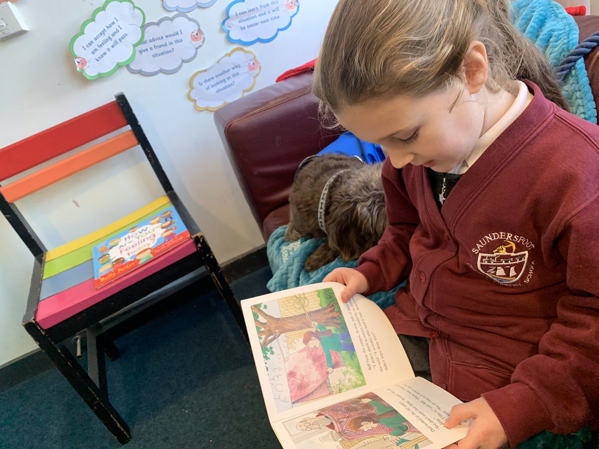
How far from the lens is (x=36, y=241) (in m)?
1.37

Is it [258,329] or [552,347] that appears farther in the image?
[258,329]

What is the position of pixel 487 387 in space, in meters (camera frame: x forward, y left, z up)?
(0.65, -0.29, -0.25)

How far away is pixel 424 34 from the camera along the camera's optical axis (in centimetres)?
51

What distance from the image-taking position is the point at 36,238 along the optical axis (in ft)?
4.52

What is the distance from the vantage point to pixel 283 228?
4.48 ft

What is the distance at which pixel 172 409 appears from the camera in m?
1.37

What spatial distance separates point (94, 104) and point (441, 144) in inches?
48.7

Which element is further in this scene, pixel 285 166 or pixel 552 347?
pixel 285 166

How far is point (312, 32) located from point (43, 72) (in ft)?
3.04

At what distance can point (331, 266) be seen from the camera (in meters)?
1.16

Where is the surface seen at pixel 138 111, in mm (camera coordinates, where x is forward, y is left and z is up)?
(1454, 554, 391)

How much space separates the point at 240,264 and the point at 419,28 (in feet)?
4.81

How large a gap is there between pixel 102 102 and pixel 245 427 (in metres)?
1.14

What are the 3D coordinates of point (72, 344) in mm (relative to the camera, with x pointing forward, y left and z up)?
(1697, 913, -482)

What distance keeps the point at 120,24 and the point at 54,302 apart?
86 centimetres

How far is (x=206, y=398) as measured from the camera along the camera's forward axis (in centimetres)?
138

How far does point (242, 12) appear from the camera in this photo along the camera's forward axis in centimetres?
145

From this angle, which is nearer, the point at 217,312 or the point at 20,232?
the point at 20,232

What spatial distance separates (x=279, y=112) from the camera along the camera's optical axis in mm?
1294

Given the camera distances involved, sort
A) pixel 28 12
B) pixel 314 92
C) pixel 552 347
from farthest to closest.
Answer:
1. pixel 28 12
2. pixel 314 92
3. pixel 552 347

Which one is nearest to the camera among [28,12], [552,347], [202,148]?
[552,347]

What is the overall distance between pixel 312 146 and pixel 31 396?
1391mm
